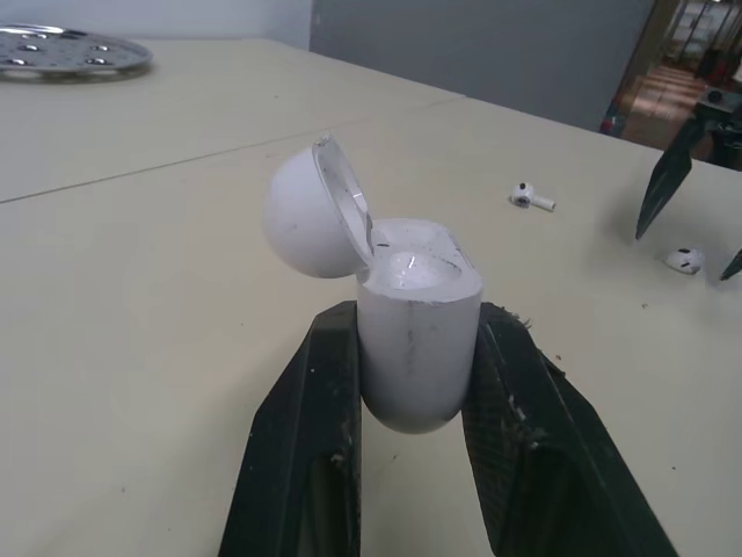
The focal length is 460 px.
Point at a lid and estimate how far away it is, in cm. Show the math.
Position in the image: (318, 223)
Endpoints: (290, 157), (340, 275)
Apparent size = sqrt((340 - 290)^2 + (275 - 157)^2) = 128 px
Physical size ≈ 2.1 cm
Distance from the camera = focal length * physical size / apparent size = 460 * 2.1 / 128 = 7.5 cm
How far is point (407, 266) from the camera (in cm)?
7.5
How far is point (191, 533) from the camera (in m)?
0.11
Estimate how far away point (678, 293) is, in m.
0.24
